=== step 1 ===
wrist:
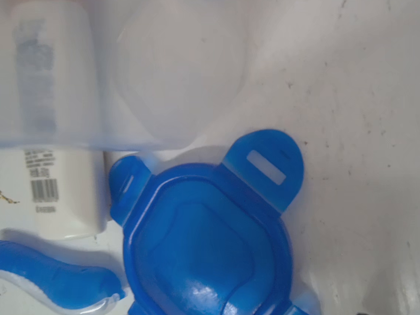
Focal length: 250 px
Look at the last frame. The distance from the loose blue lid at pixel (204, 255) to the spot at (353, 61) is 95 mm.
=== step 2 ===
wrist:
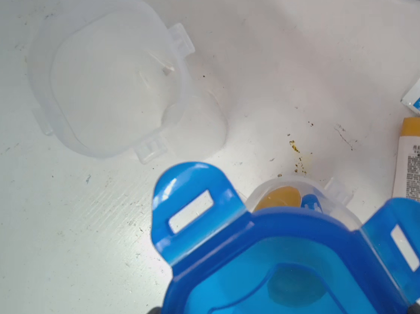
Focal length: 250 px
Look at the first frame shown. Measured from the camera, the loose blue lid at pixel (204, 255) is 108 mm away.
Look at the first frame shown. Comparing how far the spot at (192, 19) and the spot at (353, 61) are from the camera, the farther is the spot at (192, 19).
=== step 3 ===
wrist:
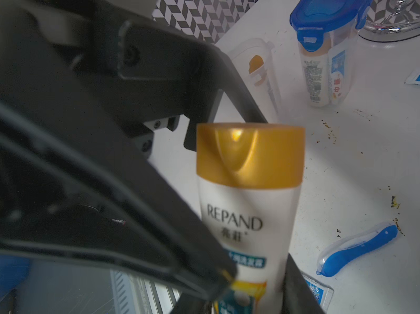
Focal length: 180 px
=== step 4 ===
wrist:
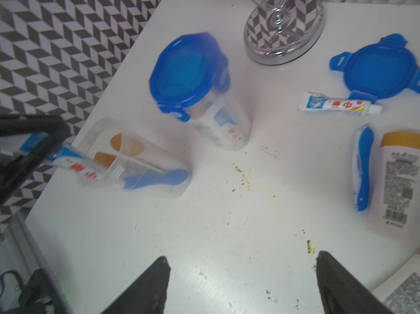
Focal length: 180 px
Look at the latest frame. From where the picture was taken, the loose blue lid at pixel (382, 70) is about 227 mm away.
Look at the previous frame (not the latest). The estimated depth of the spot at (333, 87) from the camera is 251 mm.
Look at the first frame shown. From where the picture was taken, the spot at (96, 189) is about 125 mm away.
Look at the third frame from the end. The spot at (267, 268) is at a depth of 83 mm.
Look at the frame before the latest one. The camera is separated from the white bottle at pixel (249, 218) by 58 mm.
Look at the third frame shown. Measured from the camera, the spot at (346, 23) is 181 mm away.
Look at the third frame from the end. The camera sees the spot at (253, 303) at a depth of 85 mm.
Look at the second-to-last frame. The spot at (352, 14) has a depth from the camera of 180 mm.
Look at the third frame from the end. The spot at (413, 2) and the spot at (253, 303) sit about 334 mm from each other.
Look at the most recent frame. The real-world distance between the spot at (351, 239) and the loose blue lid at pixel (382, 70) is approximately 226 mm.
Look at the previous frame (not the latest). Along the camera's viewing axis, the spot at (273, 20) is 493 mm out.
